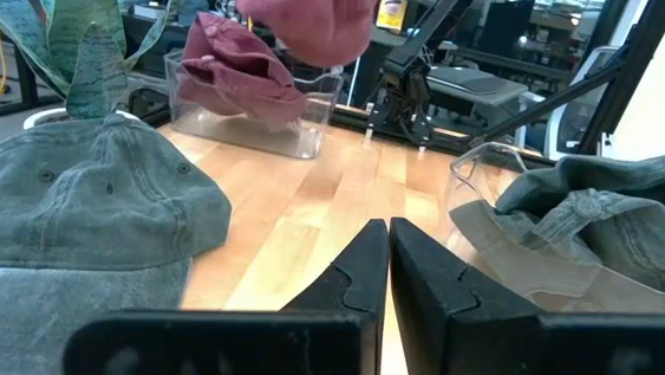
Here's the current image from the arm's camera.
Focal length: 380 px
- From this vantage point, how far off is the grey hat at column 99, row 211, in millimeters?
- 273 mm
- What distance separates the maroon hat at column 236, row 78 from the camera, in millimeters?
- 515 mm
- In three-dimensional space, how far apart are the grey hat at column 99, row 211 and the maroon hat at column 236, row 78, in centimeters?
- 28.8 cm
